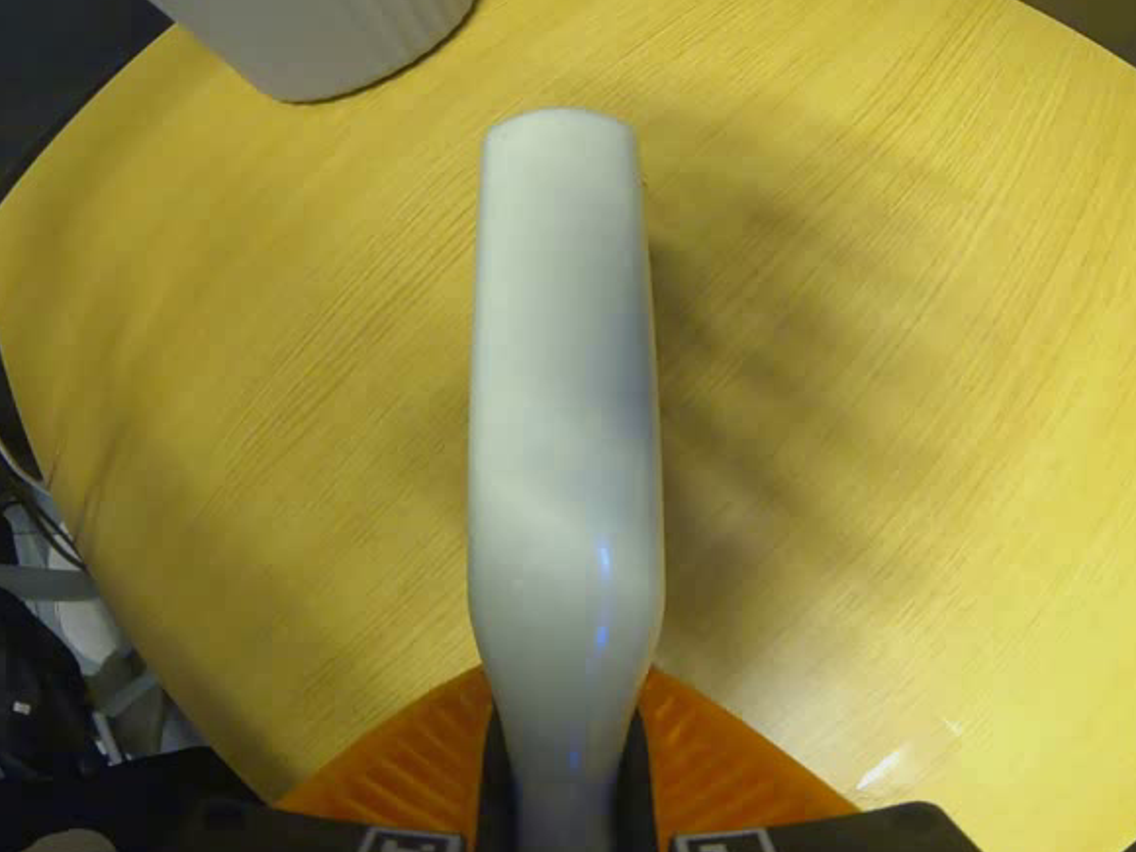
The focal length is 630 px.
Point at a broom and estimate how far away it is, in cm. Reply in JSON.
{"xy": [565, 431], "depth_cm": 10.6}
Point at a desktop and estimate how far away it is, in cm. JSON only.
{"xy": [966, 373], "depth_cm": 23.1}
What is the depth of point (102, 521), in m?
0.316
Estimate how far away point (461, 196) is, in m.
0.297
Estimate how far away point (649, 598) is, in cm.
10.4
